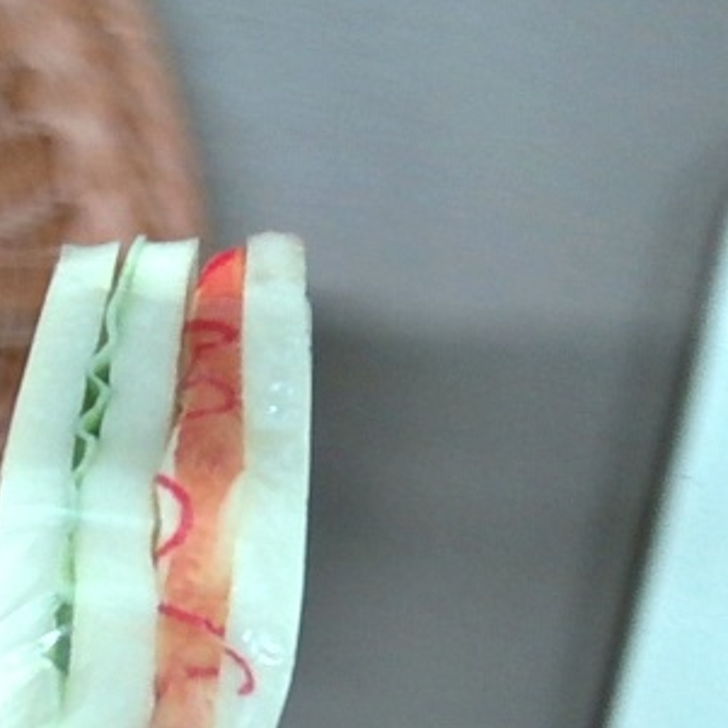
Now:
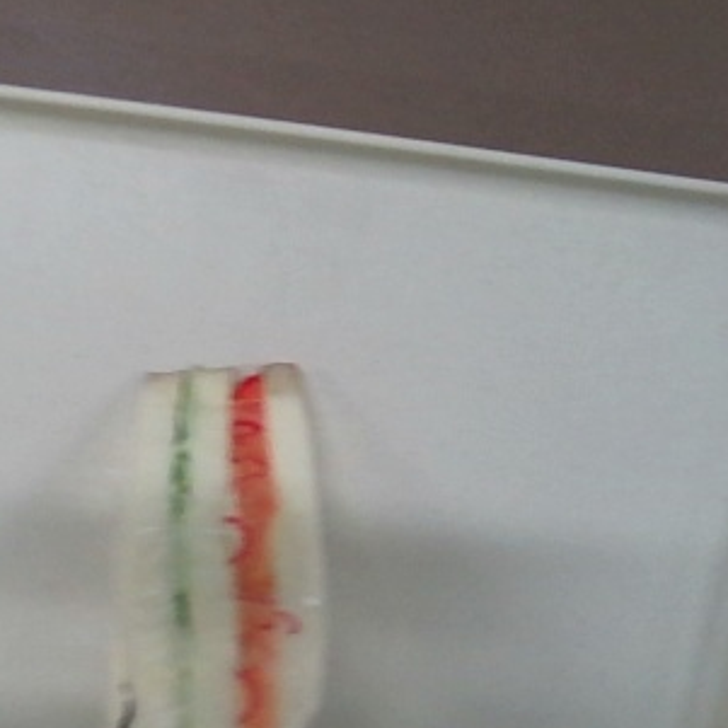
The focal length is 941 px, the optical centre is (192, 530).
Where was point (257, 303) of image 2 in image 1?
out of view
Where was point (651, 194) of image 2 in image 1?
out of view
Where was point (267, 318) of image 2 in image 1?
out of view
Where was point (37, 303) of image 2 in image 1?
out of view
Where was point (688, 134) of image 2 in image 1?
out of view
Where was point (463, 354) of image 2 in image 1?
out of view
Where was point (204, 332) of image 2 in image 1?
out of view
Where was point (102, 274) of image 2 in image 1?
out of view
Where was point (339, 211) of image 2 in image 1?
out of view
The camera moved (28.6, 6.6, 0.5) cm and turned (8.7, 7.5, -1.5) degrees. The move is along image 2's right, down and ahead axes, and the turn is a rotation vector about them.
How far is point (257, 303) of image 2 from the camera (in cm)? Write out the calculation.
In image 1: out of view, so can't triangulate
Depth by eye ≈ 27.8 cm
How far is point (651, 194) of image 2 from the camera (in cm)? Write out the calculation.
In image 1: out of view, so can't triangulate
Depth by eye ≈ 27.4 cm
